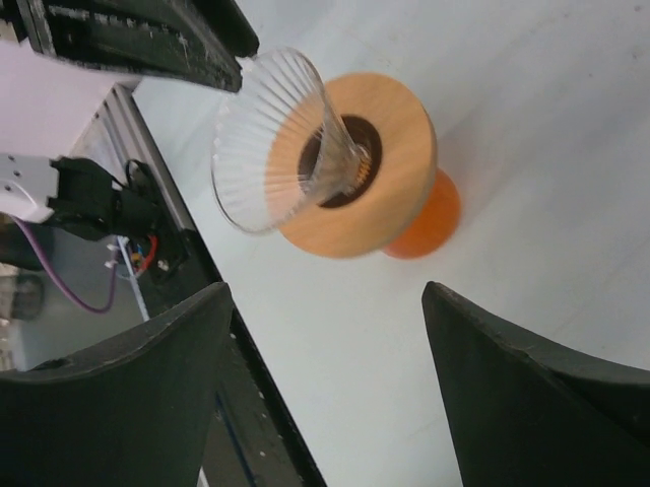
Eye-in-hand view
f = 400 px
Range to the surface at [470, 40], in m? 0.369 meters
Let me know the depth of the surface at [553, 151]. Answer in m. 0.316 meters
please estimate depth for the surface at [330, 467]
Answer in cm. 37.5 centimeters
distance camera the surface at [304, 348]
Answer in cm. 41.2 centimeters
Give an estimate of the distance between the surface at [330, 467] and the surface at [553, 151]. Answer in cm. 34.2 centimeters
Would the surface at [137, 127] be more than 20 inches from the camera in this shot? yep
